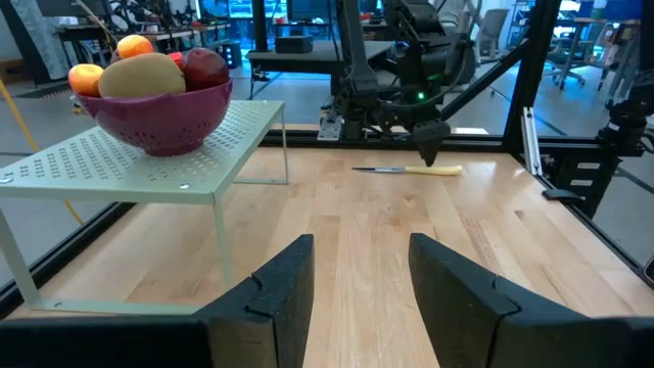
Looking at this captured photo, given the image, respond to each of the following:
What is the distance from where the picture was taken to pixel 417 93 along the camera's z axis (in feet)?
1.847

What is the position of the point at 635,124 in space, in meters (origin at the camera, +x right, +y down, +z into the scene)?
(0.657, -0.136, 0.704)

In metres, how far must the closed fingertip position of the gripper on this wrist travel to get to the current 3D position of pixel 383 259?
0.342

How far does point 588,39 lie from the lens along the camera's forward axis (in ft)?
13.938

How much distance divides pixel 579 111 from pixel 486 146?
3624 mm

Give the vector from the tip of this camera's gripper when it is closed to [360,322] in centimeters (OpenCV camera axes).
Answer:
(2.2, 12.3, 23.8)

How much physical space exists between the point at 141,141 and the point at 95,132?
0.553 ft

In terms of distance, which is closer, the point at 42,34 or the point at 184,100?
the point at 184,100

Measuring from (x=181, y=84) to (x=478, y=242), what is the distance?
42.2 centimetres

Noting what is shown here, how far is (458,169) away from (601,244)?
0.855ft

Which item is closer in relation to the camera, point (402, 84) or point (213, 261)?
point (213, 261)

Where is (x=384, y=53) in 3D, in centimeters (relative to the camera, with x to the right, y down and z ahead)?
(21.7, -52.7, 130.1)

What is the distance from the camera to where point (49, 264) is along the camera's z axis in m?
0.405

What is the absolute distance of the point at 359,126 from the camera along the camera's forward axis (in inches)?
30.24

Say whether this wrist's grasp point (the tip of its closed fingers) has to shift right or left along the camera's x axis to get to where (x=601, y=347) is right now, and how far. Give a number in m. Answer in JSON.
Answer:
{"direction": "right", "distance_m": 0.022}

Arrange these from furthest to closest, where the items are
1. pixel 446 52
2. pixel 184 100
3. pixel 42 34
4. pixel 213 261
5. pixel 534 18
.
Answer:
1. pixel 42 34
2. pixel 534 18
3. pixel 446 52
4. pixel 213 261
5. pixel 184 100

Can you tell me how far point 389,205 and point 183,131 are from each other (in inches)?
13.74

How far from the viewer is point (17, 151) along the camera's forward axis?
109.65 inches

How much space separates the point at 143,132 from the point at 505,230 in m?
0.487

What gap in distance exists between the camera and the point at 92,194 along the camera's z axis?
0.955 feet

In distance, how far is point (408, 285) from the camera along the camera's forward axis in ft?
1.293

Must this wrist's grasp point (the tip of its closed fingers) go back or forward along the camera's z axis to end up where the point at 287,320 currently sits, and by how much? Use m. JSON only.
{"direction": "back", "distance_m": 0.041}

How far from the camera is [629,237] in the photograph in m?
1.912

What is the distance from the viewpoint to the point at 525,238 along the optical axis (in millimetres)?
473

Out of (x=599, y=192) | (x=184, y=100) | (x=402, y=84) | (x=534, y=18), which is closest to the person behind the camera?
(x=184, y=100)

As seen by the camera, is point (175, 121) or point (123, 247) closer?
point (175, 121)

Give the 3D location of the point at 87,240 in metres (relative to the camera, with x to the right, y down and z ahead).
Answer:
(-0.342, 0.075, 0.461)
